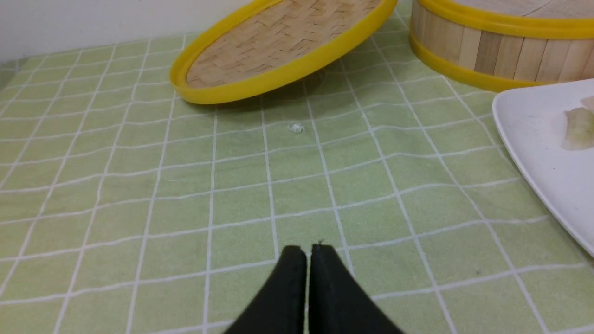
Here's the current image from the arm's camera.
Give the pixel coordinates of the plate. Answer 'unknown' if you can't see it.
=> (533, 153)
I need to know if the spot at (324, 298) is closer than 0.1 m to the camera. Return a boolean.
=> true
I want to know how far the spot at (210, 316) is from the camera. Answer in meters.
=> 0.262 m
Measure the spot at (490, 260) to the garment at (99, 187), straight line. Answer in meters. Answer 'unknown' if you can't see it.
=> unknown
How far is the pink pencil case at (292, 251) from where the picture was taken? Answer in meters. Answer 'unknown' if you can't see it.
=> unknown
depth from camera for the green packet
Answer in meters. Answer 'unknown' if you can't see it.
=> unknown
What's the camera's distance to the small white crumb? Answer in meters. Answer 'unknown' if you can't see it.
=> 0.398 m
